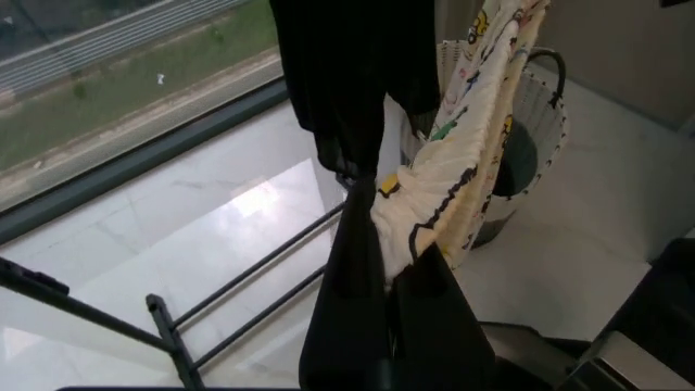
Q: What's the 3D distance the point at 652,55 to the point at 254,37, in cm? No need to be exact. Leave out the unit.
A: 142
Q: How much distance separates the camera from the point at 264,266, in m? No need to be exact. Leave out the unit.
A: 1.08
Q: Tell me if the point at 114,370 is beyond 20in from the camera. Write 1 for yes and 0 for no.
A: 1
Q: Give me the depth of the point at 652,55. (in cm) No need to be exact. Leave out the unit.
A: 124
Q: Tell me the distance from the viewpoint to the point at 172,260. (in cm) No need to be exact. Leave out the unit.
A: 112
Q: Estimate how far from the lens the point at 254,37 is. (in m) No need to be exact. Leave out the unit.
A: 1.32
